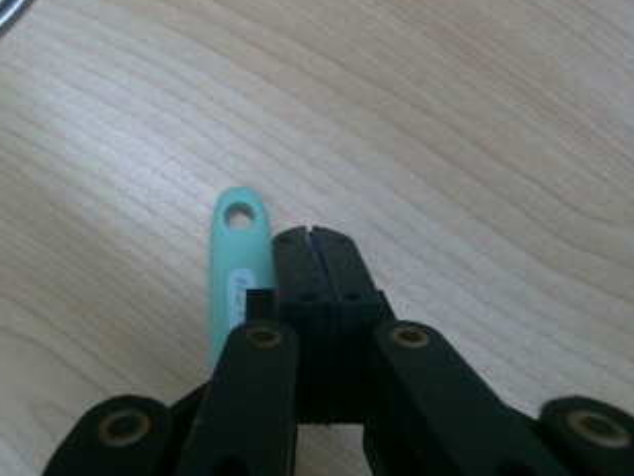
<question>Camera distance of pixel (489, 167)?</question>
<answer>The z-distance from the camera to pixel (489, 167) is 5.2 inches.</answer>
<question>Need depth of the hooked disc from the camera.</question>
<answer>I can't find the hooked disc in this picture.</answer>
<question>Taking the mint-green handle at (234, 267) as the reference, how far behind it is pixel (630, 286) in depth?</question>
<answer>Seen from the camera, pixel (630, 286) lies further off than the mint-green handle at (234, 267) by about 0.9 inches.</answer>
